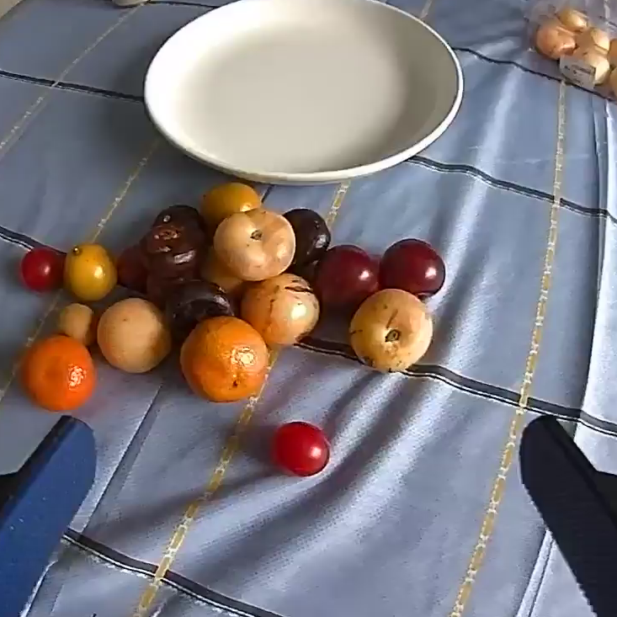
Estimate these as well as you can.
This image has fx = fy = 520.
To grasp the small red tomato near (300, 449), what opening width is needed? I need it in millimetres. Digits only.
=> 32
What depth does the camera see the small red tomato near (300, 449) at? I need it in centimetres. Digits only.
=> 25.6
